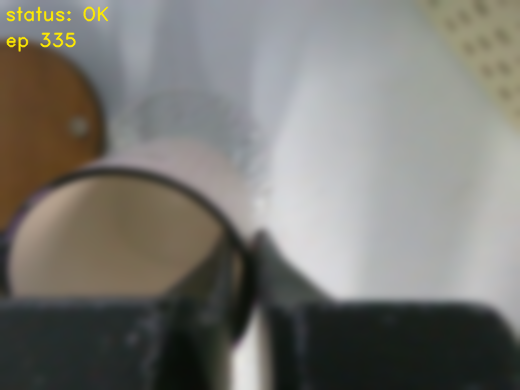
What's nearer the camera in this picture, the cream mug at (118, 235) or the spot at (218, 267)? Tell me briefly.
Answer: Closer: the spot at (218, 267)
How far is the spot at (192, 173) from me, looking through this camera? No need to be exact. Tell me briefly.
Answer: 13 centimeters, roughly.
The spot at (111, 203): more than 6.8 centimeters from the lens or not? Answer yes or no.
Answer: yes
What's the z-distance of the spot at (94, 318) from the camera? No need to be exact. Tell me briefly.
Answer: About 3 centimeters.
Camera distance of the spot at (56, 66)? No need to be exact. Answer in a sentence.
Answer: It's about 19 centimeters away.
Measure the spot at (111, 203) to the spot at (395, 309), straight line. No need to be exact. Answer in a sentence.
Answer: I'd say 16 centimeters.
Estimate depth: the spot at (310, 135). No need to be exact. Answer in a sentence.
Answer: The spot at (310, 135) sits about 21 centimeters away.
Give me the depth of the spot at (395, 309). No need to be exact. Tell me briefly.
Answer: Looks like 3 centimeters.
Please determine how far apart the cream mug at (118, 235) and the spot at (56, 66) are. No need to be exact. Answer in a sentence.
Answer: That's roughly 11 centimeters.
